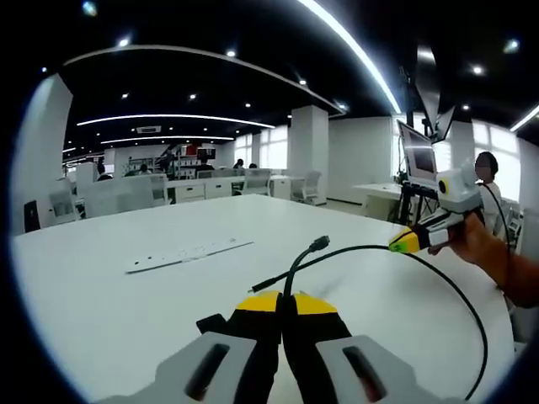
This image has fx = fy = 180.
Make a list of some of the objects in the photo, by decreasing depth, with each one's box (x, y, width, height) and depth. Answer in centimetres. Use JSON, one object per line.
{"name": "computer monitor", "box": [197, 148, 19, 12], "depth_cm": 485.9}
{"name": "shelving unit", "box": [122, 157, 37, 19], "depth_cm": 449.7}
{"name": "white office chair", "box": [213, 168, 25, 10], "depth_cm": 368.9}
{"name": "white office chair", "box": [197, 170, 17, 9], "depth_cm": 367.5}
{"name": "white office chair", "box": [291, 171, 31, 34], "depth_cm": 339.1}
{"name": "white desk", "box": [166, 175, 138, 29], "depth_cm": 305.8}
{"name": "white office chair", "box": [238, 169, 33, 26], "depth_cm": 257.9}
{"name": "white desk", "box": [352, 183, 49, 38], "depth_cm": 199.3}
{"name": "white office chair", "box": [147, 173, 21, 34], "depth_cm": 167.6}
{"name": "computer monitor", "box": [398, 121, 39, 66], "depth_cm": 55.9}

